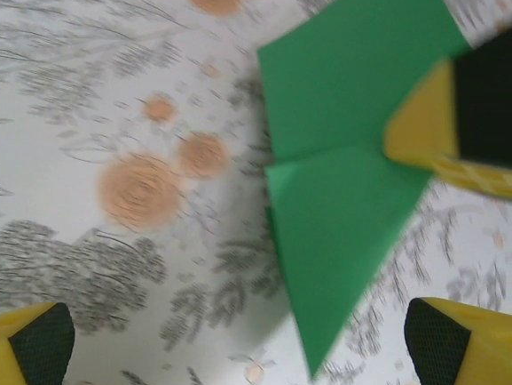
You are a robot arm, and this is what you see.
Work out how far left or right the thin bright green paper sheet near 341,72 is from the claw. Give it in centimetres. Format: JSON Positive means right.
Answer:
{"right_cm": 5.5}
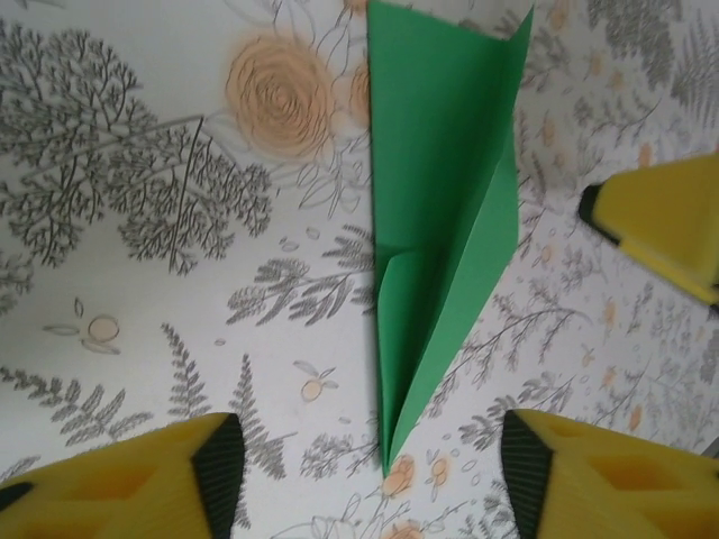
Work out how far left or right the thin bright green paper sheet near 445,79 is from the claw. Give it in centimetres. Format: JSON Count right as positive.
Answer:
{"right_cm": 3.3}
